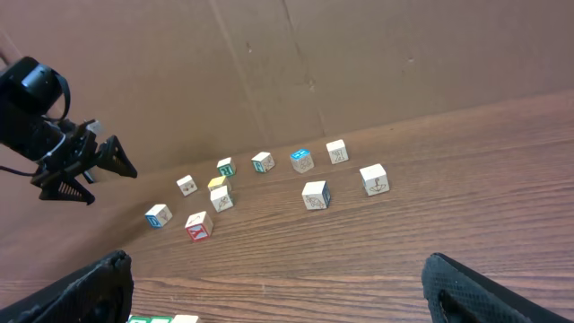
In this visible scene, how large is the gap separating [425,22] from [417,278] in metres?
0.42

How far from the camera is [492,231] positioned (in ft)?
0.95

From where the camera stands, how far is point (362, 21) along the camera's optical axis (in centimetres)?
51.0

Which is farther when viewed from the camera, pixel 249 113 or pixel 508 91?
pixel 249 113

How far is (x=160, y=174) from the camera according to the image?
2.621 feet

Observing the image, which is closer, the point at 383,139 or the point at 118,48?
the point at 383,139

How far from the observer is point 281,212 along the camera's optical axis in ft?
1.47

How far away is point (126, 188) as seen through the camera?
790 mm

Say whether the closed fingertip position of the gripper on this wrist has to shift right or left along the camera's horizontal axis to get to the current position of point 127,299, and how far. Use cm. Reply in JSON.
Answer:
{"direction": "left", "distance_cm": 5.0}

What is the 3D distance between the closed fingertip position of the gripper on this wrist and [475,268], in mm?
249

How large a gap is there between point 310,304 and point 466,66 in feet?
1.54

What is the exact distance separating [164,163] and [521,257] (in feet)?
2.65

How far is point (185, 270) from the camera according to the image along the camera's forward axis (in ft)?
1.31

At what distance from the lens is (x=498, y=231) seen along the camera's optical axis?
288 millimetres

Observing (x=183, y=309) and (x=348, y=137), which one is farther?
(x=348, y=137)

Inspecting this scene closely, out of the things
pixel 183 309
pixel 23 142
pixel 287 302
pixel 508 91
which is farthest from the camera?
pixel 508 91

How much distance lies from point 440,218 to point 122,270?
329 millimetres

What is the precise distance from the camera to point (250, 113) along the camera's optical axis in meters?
0.67

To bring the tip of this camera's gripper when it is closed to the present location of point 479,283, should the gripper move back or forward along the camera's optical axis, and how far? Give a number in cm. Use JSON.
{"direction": "back", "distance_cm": 2.4}

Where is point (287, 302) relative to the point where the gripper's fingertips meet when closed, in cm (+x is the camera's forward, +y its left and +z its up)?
(20.5, -0.3, -11.2)

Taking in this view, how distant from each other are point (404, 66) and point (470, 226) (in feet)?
1.08

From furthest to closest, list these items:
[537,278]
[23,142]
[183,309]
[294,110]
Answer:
[294,110] → [23,142] → [183,309] → [537,278]

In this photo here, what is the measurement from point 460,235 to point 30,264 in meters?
0.77

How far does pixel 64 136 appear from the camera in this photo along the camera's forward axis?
441 millimetres

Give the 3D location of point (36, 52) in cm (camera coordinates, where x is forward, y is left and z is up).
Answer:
(76.1, 65.5, 28.5)

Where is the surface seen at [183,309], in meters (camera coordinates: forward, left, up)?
(0.340, 0.119, -0.175)

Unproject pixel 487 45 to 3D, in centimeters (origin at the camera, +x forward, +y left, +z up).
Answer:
(47.5, -33.5, 19.0)
